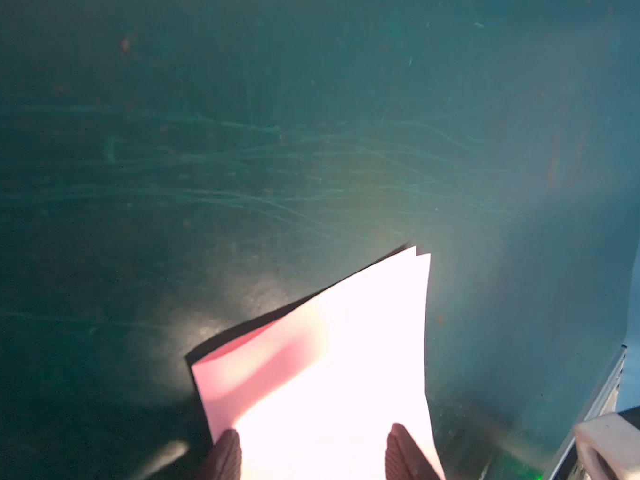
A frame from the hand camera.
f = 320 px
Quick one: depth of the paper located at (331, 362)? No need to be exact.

It's roughly 12 cm from the lens.

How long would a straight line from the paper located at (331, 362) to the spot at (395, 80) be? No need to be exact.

About 10 cm, straight-line.

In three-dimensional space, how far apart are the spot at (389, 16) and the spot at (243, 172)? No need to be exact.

I get 7 cm.

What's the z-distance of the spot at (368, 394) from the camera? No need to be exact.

It's 13 cm away.

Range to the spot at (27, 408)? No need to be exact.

Roughly 6 cm.

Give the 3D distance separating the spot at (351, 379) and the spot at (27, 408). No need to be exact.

They're about 10 cm apart.

